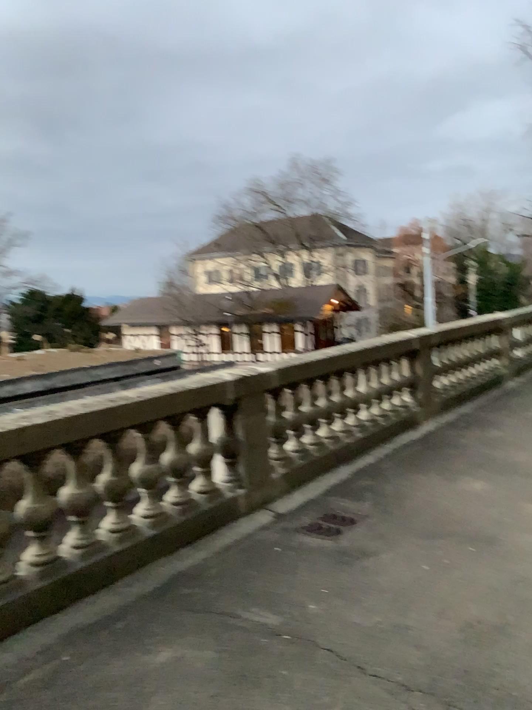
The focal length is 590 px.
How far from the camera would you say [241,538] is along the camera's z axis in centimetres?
408

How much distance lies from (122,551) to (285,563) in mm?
996

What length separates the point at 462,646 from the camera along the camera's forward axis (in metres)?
2.56

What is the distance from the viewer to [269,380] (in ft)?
15.0

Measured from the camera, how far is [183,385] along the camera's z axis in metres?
3.93

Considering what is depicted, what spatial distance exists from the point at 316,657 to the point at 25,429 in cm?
180

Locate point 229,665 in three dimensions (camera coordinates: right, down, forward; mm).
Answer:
(-154, 1409, 2598)

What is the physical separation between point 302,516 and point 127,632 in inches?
70.8

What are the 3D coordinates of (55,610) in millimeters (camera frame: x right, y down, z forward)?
(-1135, 1424, 3180)

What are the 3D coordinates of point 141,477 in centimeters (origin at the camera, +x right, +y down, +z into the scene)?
(-78, 82, 369)

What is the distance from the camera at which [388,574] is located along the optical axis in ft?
10.9

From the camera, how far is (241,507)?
441 cm

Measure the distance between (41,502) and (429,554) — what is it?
2263 mm

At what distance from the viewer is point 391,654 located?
8.39 ft

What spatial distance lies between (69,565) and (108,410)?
0.89 meters

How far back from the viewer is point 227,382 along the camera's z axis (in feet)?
13.8

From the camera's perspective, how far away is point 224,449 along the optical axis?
4320 mm
